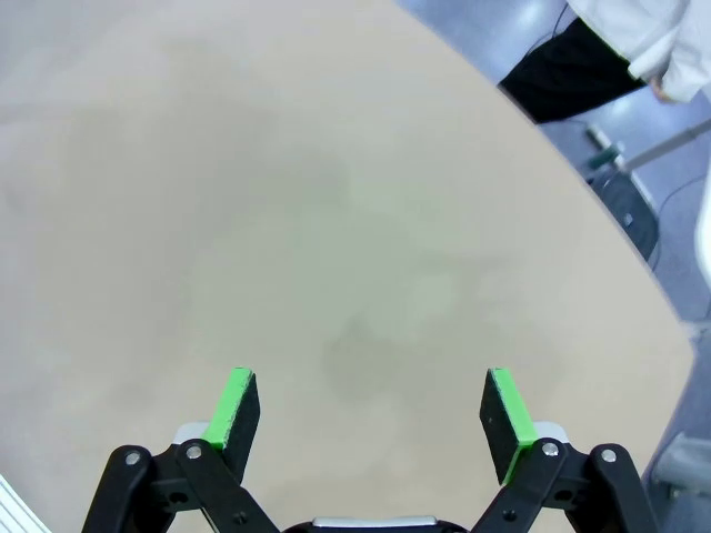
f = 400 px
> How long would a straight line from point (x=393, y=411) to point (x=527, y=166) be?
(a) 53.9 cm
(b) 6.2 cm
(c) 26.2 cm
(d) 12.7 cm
(c) 26.2 cm
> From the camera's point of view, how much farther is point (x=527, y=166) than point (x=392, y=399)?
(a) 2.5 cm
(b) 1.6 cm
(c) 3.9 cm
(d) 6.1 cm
(d) 6.1 cm
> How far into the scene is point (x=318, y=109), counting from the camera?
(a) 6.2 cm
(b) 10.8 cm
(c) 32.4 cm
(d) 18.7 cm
(c) 32.4 cm
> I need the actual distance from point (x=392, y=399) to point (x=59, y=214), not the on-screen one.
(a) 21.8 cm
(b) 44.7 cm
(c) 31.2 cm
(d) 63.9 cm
(c) 31.2 cm
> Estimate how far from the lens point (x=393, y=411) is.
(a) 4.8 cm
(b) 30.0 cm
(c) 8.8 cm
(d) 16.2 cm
(b) 30.0 cm
